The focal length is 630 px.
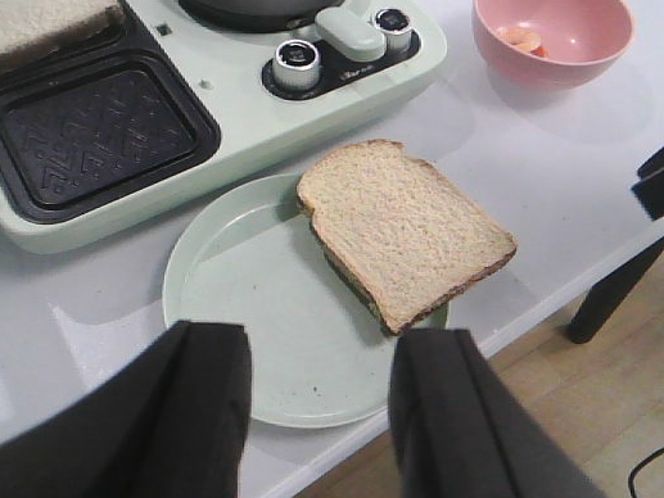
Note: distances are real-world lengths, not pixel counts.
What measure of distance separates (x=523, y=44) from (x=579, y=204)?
0.16 meters

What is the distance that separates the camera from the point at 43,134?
417mm

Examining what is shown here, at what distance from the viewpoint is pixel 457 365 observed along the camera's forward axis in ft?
0.34

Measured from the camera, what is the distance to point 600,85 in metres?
0.57

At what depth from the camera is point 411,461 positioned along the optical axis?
9.4cm

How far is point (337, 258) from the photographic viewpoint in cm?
41.4

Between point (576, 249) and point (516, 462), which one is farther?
point (576, 249)

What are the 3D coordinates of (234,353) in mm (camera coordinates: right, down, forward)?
(-16, 17, 104)

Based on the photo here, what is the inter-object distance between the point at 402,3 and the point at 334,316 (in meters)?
0.27

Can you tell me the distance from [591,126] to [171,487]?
538 mm

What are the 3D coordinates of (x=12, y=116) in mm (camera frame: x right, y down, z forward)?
(-215, -90, 422)

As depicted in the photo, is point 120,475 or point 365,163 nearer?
point 120,475

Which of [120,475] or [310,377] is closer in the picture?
[120,475]

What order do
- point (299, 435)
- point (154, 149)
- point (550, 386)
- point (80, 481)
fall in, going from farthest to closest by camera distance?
point (550, 386)
point (154, 149)
point (299, 435)
point (80, 481)

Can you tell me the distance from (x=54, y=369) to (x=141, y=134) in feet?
0.53

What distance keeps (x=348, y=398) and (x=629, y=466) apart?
1.06m

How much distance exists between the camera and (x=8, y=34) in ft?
1.44

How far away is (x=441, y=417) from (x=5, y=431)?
1.164ft

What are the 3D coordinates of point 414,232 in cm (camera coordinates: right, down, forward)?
(5.6, -1.1, 42.7)

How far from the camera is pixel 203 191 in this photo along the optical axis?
430 millimetres

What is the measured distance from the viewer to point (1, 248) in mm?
430

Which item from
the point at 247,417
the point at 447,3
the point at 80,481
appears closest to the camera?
the point at 80,481

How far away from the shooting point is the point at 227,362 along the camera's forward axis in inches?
4.00
